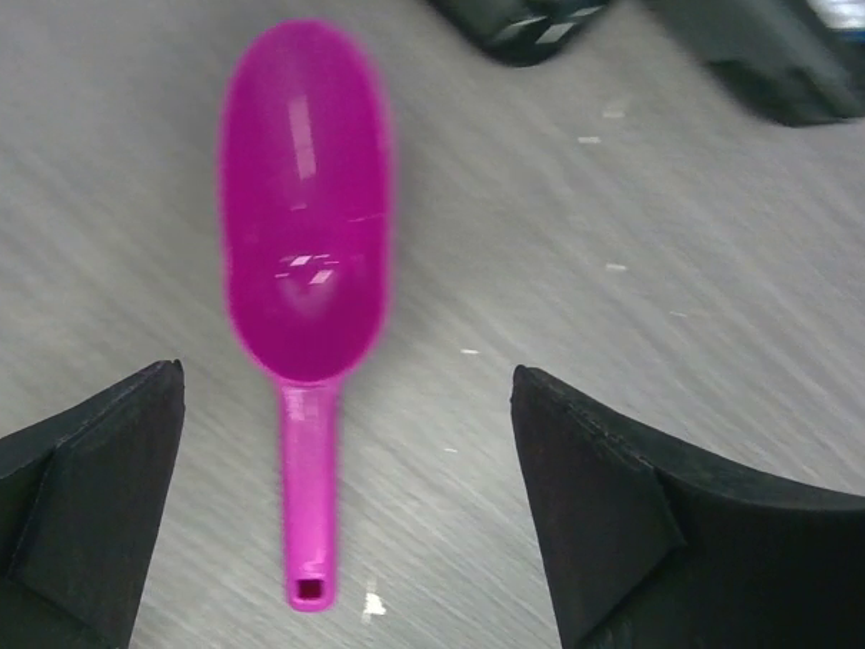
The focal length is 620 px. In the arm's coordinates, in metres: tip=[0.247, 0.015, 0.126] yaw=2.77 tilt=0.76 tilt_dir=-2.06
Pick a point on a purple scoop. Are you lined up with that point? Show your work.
Purple scoop: pixel (308, 149)
Spot straight below the gripper: (327, 337)
Offset right in the image: about -0.007 m
Offset up in the image: about 0.064 m
Image right, in the arm's axes = (cos(yaw), sin(yaw)) = (cos(2.77), sin(2.77)) = (-0.932, 0.363)
Image up, in the arm's axes = (-sin(yaw), cos(yaw)) = (-0.363, -0.932)
Move = offset right * image right + offset up * image up = -0.007 * (-0.932, 0.363) + 0.064 * (-0.363, -0.932) = (-0.017, -0.062) m
New position = tip + move = (0.247, 0.015) + (-0.017, -0.062) = (0.230, -0.047) m
Distance to move = sqrt((-0.017)^2 + (-0.062)^2) = 0.064 m
Lined up (within 0.02 m)? 0.064 >= 0.02, so no
